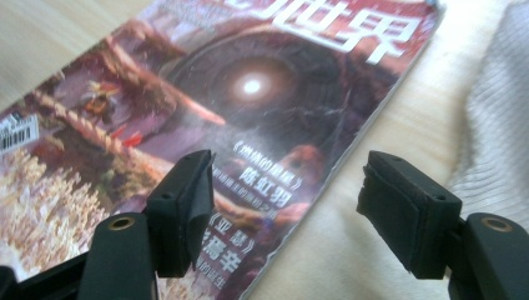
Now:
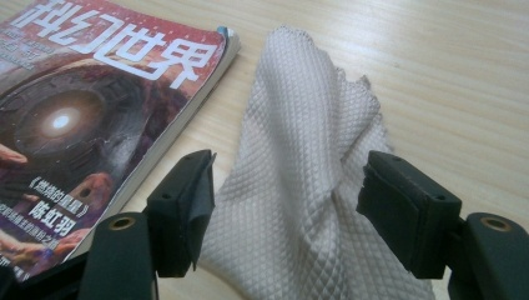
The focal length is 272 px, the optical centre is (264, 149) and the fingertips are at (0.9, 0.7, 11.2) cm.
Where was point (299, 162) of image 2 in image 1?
out of view
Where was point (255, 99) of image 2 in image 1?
[490, 83]
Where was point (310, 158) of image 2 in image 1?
out of view
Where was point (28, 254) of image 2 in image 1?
[248, 220]
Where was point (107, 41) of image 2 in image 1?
[285, 8]
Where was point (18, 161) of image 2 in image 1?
[217, 123]
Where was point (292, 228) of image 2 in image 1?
out of view
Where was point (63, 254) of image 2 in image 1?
[284, 226]
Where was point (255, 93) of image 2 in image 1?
[490, 76]
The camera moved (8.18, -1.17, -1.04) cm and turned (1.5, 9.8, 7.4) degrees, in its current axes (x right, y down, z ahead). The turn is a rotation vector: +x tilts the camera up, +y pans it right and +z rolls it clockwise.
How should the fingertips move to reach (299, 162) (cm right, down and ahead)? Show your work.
Same point in image 1: out of view, so can't triangulate
Depth ≈ 12.2 cm
Right of the camera = (x − centre x) × depth / focal length = (299 − 264) × 12.2 / 272 = 1.6 cm
Down from the camera = (y − centre y) × depth / focal length = (162 − 149) × 12.2 / 272 = 0.6 cm
Offset = (right, down, depth) − fingertips = (1.6, 0.6, 12.2) − (0.9, 0.7, 11.2) = (0.7, -0.1, 1.0) cm
Between the fingers? maybe
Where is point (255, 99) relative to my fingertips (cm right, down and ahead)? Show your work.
Same point in image 1: (490, 83)
Lens distortion: small
With the camera's turn undone = (490, 83) rotated by (-1.5, -9.8, -7.4) degrees = (411, 75)
Parallax in x = 411 − 255 = 156 px
Pixels from centre = 411 − 264 = 147 px
Depth = (focal length × move right − pixels from centre × move ahead) / parallax = (272 × 8.18 − 147 × (-1.04)) / 156 = (2224.96 − (-152.88)) / 156 = 2377.84 / 156 = 15.2 cm
Right of the camera = (x − centre x) × depth / focal length = (255 − 264) × 15.2 / 272 = -0.5 cm
Down from the camera = (y − centre y) × depth / focal length = (99 − 149) × 15.2 / 272 = -2.8 cm
Offset = (right, down, depth) − fingertips = (-0.5, -2.8, 15.2) − (0.9, 0.7, 11.2) = (-1.4, -3.5, 4.0) cm
Between the fingers? no
